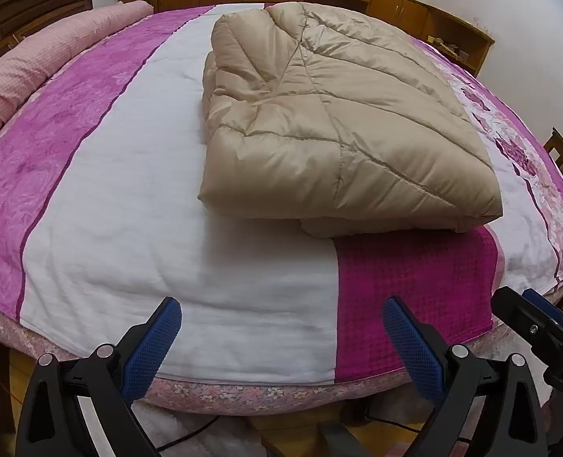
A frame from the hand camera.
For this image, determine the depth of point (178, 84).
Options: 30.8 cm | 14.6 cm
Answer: 30.8 cm
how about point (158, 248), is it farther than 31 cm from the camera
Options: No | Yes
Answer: No
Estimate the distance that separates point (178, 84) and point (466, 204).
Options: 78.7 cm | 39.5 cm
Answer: 39.5 cm
